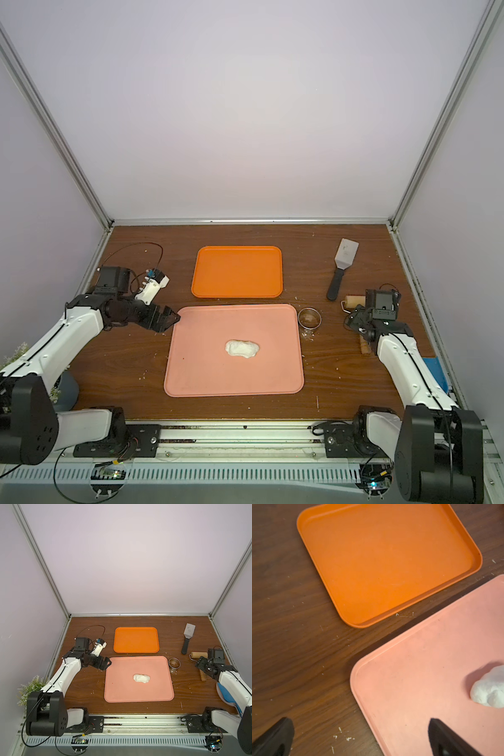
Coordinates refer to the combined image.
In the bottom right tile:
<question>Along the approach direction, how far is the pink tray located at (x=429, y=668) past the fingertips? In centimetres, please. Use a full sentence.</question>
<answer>Along the tool axis, the pink tray located at (x=429, y=668) sits beyond the tool tip by 12.4 cm.</answer>
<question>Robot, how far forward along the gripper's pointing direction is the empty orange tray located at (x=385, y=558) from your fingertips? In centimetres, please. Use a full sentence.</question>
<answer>Ignoring sideways offset, the empty orange tray located at (x=385, y=558) is ahead of the fingertips along the gripper's pointing direction by 23.2 cm.</answer>
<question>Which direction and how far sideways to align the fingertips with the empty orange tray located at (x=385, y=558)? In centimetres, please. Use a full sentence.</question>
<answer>The left-right offset of the empty orange tray located at (x=385, y=558) with respect to the end effector is 5.1 cm right.</answer>
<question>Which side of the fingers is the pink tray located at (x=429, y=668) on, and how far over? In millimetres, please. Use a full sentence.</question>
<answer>The off-center distance of the pink tray located at (x=429, y=668) from the gripper centerline is 118 mm right.</answer>
